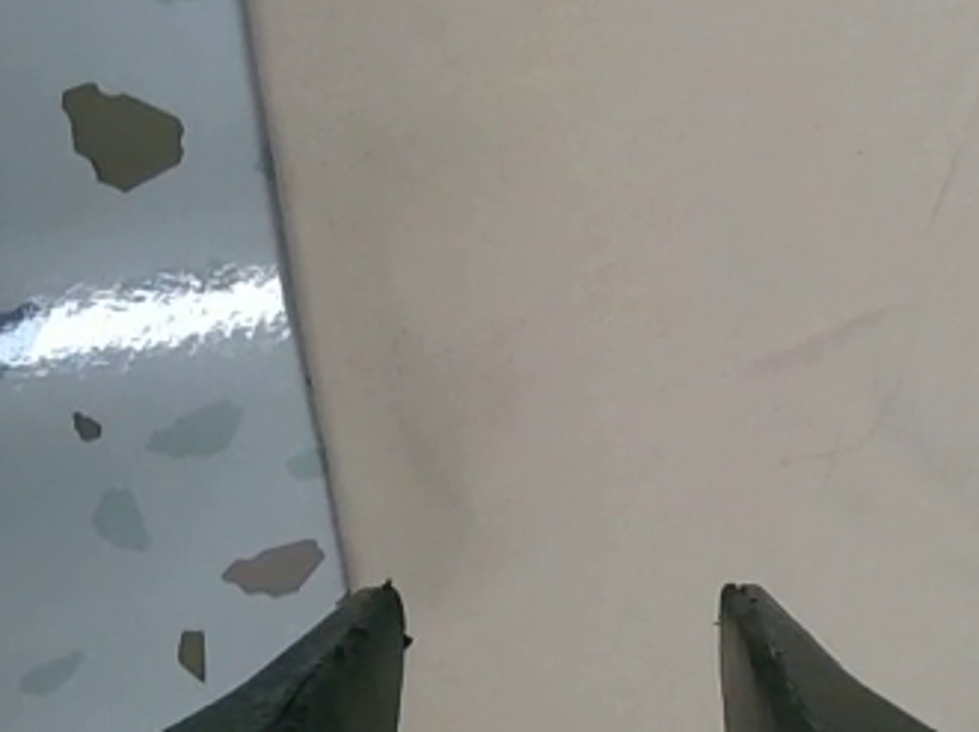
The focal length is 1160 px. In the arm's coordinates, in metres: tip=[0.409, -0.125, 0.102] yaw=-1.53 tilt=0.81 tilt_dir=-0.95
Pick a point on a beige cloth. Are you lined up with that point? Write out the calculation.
Beige cloth: at (829, 108)
Spot straight below the gripper: (251, 384)
Gap right in the image ≈ 0.157 m
Gap up in the image ≈ 0.032 m
Image right, in the arm's axes = (cos(yaw), sin(yaw)) = (cos(-1.53), sin(-1.53)) = (0.041, -0.999)
Image up, in the arm's axes = (-sin(yaw), cos(yaw)) = (0.999, 0.041)
Move = gap right * image right + gap up * image up = 0.157 * (0.041, -0.999) + 0.032 * (0.999, 0.041) = (0.038, -0.156) m
Goal = tip + move = (0.409, -0.125) + (0.038, -0.156) = (0.447, -0.281) m
Length of the move = sqrt(0.038^2 + (-0.156)^2) = 0.161 m
Lined up (within 0.02 m)? 0.161 >= 0.02, so no
